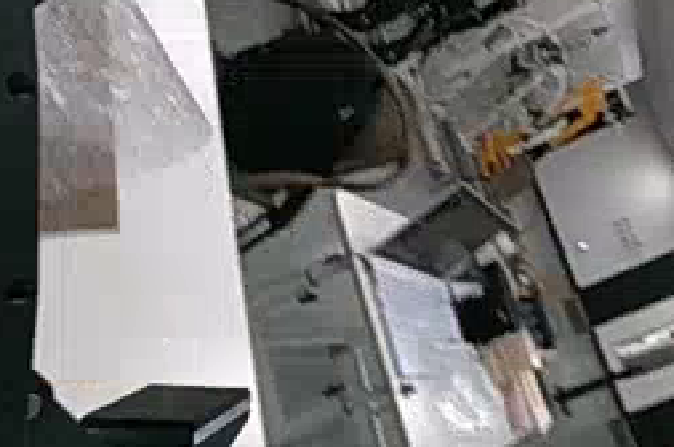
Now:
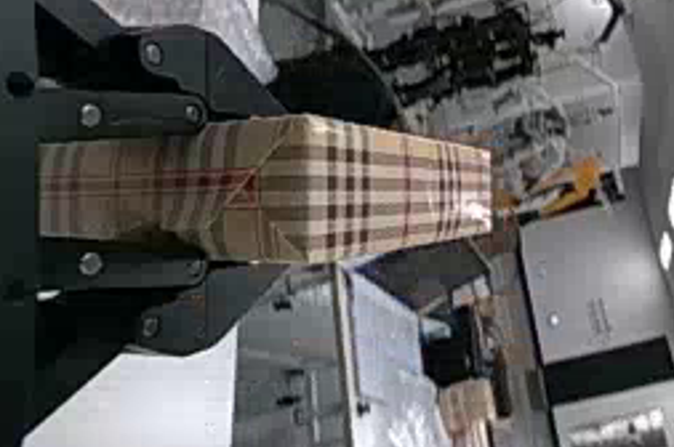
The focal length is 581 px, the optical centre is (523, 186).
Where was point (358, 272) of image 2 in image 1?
[377, 254]
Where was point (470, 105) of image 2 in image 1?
[461, 48]
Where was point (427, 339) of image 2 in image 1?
[459, 300]
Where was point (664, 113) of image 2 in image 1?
[659, 20]
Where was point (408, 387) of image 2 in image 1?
[448, 356]
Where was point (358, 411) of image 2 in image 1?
[402, 392]
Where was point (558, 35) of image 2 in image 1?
out of view
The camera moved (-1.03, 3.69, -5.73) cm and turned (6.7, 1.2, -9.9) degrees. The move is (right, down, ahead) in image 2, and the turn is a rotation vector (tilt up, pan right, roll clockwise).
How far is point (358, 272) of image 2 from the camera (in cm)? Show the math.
Match in image 1: (377, 254)
Lens distortion: small
Without the rotation = (377, 254) rotated by (-6.7, -1.2, 9.9) degrees = (346, 296)
Shift in y = 296 − 272 = 24 px
Pixels from centre = 296 − 186 = 110 px
Depth = (focal length × move down − pixels from centre × move ahead) ÷ shift = (581 × 3.69 − 110 × (-5.73)) ÷ 24 = (2143.89 − (-630.3)) ÷ 24 = 2774.19 ÷ 24 = 115.6 cm
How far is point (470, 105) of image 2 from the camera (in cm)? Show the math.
Match in image 1: (461, 48)
Lens distortion: small
Without the rotation = (461, 48) rotated by (-6.7, -1.2, 9.9) degrees = (469, 108)
Shift in y = 108 − 105 = 3 px, too small to triangulate
Estimated depth ≈ 518.3 cm
